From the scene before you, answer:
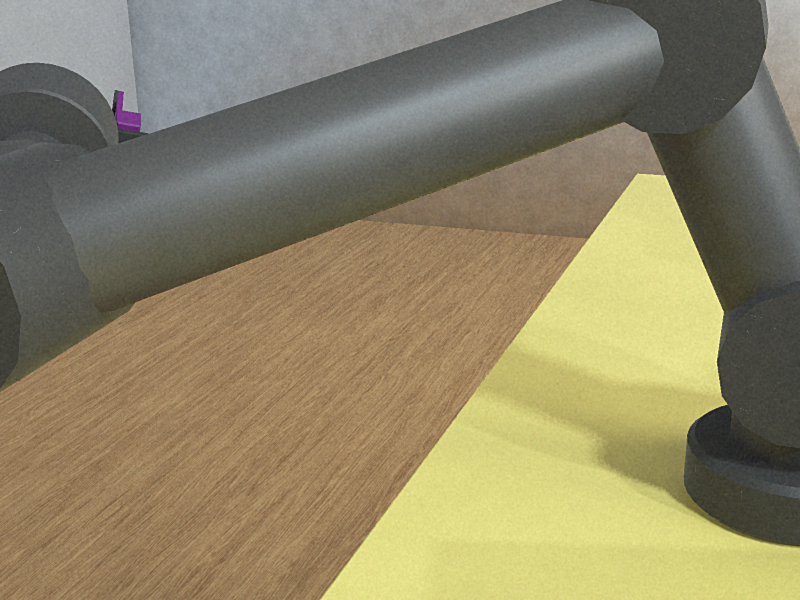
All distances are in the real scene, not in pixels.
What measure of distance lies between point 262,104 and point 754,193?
0.813 feet

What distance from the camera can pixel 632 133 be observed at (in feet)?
12.460

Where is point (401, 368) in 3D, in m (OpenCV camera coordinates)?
(0.004, 0.185, 2.890)

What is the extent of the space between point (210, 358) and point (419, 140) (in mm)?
2572

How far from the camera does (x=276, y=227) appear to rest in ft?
1.513

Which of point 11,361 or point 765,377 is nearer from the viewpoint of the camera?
point 11,361

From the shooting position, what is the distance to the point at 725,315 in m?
0.584

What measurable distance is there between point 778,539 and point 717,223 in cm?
17.0

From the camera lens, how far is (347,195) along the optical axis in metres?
0.469

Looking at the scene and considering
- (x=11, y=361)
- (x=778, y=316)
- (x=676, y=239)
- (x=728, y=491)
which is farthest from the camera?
(x=676, y=239)

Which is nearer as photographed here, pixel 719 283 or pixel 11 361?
pixel 11 361

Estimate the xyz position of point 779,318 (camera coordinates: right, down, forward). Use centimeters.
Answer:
(19.0, 0.9, 53.4)

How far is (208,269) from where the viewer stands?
46.3cm

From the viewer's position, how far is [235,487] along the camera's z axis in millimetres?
2310

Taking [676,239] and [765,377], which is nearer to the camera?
[765,377]

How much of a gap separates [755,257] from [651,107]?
0.095 m

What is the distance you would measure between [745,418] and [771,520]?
5.6cm

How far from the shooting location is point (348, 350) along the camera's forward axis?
9.889ft

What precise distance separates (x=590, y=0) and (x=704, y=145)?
92 mm

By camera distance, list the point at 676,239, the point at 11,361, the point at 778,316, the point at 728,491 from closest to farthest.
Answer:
the point at 11,361, the point at 778,316, the point at 728,491, the point at 676,239

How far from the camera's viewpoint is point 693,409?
0.720 metres

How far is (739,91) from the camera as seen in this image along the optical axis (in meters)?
0.505

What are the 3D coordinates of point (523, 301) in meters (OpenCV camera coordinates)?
(0.388, 0.005, 3.362)
